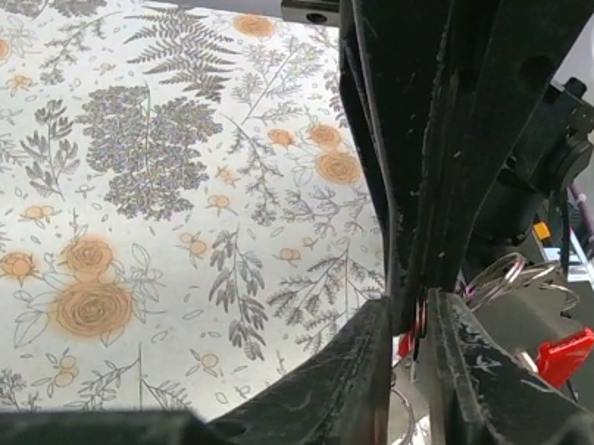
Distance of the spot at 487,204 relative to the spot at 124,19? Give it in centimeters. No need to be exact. Approximately 39 cm.
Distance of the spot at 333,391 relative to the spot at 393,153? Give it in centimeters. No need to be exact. Approximately 6 cm.
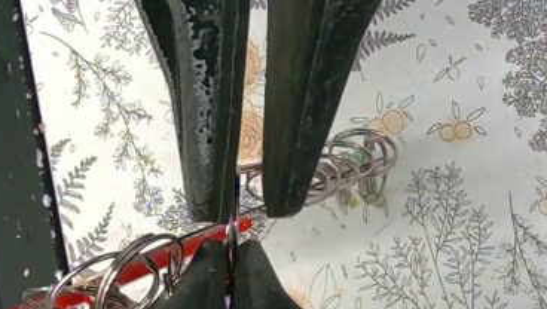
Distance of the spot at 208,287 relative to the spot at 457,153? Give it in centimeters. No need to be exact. Approximately 27 cm.
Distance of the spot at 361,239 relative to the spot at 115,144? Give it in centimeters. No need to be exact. Approximately 15 cm.
